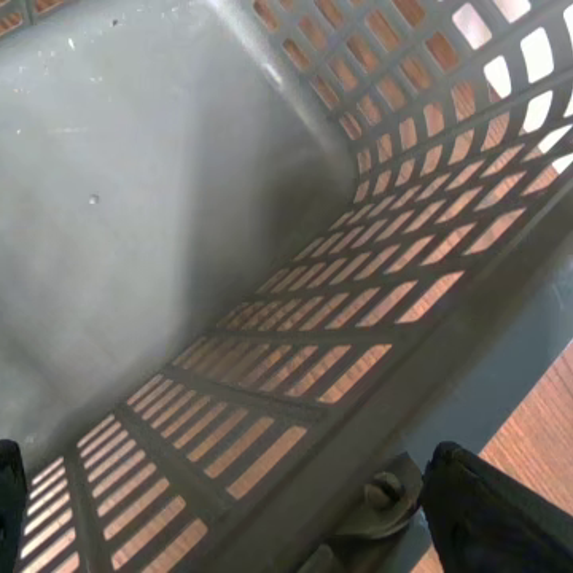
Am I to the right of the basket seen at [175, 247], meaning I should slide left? Yes
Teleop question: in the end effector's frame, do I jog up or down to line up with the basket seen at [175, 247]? The gripper should go down.
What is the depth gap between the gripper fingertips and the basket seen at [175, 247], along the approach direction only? 10.5 inches ahead.
